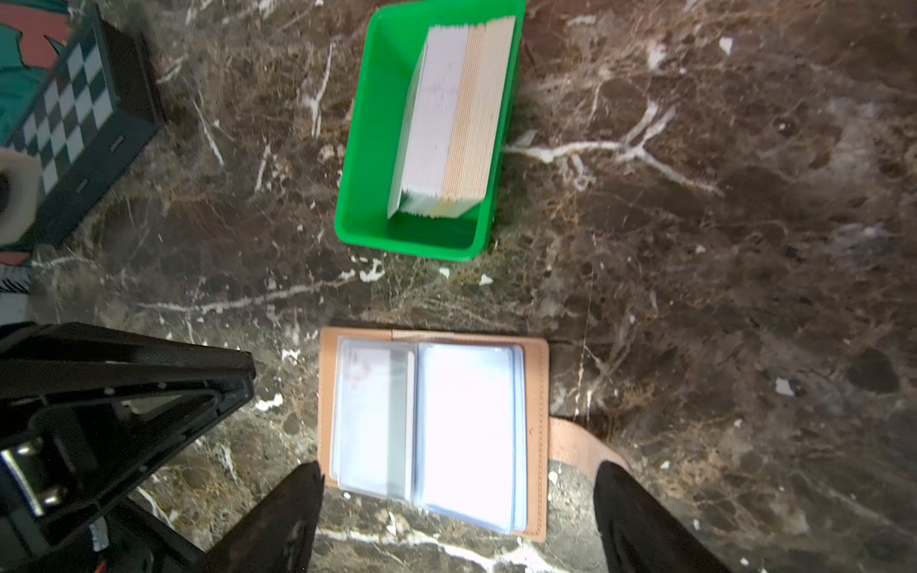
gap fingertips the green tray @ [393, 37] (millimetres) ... 228
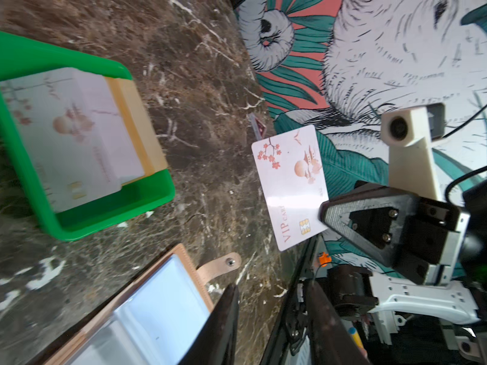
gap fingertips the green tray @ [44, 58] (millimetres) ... 217
